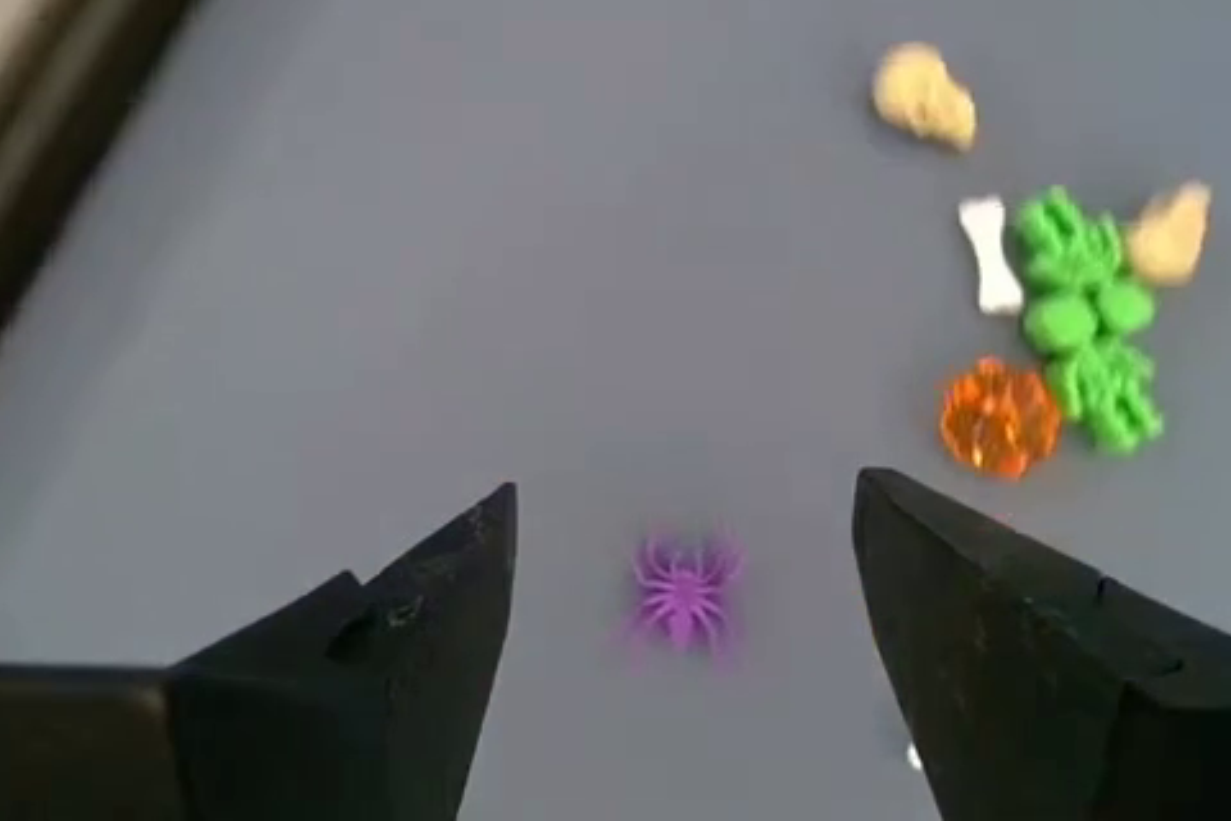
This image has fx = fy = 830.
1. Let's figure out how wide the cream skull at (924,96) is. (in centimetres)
1.6 cm
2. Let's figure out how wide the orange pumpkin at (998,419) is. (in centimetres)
2.5 cm
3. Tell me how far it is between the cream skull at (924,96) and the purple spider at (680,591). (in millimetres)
121 mm
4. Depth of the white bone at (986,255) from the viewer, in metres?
0.184 m
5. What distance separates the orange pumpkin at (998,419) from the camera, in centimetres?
17.4 cm
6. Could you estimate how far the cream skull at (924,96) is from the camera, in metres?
0.184 m
